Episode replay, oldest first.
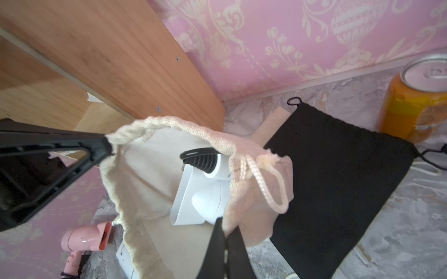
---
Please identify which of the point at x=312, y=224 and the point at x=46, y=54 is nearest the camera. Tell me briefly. Going with the point at x=46, y=54.
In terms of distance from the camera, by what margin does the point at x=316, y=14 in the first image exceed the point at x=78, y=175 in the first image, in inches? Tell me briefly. Looks like 6.6 inches.
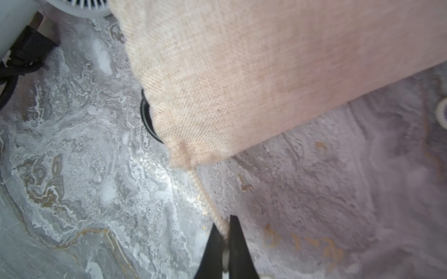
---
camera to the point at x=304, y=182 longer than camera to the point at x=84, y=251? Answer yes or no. No
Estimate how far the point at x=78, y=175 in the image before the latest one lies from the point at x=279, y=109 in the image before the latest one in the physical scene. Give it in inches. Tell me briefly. My estimate is 15.1 inches.
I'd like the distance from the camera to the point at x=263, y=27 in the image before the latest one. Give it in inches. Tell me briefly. I'd estimate 13.0 inches.
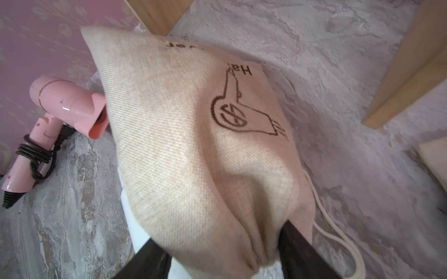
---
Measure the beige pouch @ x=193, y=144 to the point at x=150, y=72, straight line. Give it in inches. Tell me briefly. ~2.3 inches
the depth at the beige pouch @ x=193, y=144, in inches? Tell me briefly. I'd estimate 2.9 inches.
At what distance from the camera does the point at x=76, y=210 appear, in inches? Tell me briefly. It's roughly 9.8 inches from the lens.
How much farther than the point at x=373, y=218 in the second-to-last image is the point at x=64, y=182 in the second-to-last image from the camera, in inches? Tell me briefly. 1.2 inches farther.
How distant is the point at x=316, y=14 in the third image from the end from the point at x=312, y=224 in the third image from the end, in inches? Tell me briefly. Just about 13.7 inches.
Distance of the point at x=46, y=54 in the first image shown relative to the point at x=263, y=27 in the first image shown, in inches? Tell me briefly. ~13.5 inches
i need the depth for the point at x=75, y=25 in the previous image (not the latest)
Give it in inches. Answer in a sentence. The camera is 5.6 inches from the point at x=75, y=25 in the previous image (not the latest).
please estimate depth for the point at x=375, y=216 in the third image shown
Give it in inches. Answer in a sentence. The point at x=375, y=216 in the third image shown sits about 5.6 inches away.
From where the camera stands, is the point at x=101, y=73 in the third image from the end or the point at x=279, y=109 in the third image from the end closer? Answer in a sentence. The point at x=101, y=73 in the third image from the end is closer to the camera.
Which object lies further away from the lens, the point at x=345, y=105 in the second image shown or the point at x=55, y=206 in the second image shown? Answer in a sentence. My answer is the point at x=55, y=206 in the second image shown.
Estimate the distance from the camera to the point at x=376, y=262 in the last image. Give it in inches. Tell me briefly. 5.2 inches, roughly.
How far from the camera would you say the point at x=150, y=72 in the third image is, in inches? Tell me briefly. Roughly 3.9 inches.
